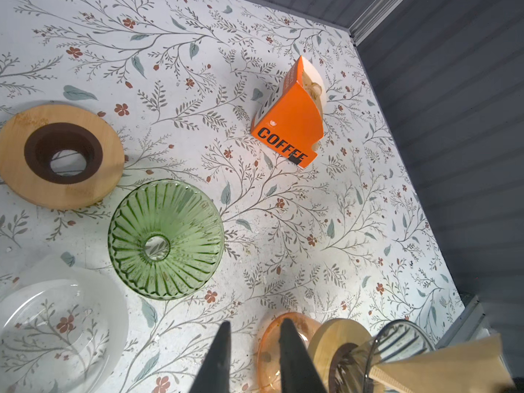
Turning the photo upside down by flipping it top to bottom, on which side would the tan paper filter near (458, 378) appear, right or left?
Right
Because of the tan paper filter, which side of the frame is the safe lane, left or right?
Left
